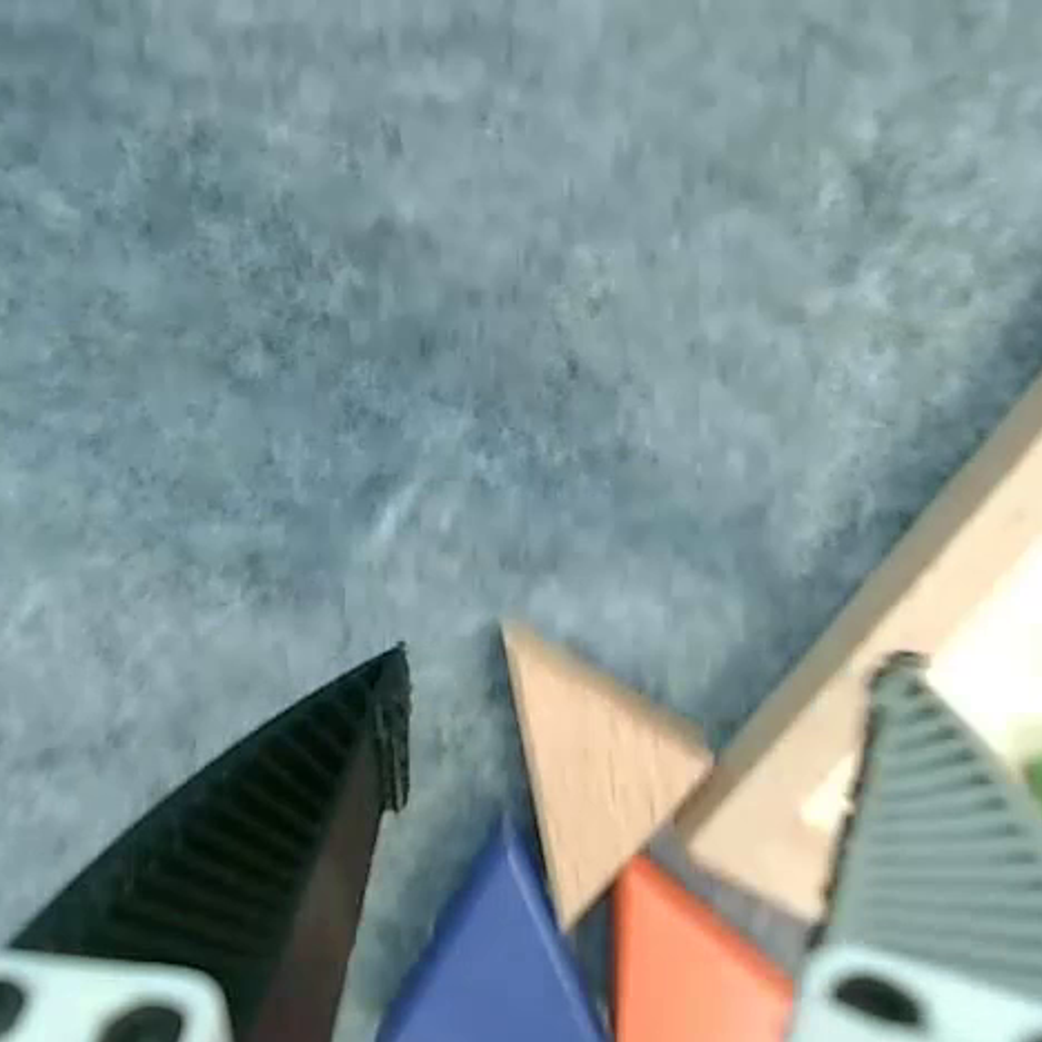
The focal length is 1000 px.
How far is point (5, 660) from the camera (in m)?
0.141
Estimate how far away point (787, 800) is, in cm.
13.4
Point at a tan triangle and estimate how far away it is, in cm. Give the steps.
Position in the image: (597, 760)
Opposite edges: (528, 777), (704, 744)
Span in pixels = √((704 − 528)² + (777 − 744)²) = 179 px
Actual span ≈ 2.4 cm
Distance from the camera = focal length × actual span ÷ span in pixels = 1000 × 2.4 ÷ 179 = 13.4 cm
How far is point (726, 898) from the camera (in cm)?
15.1
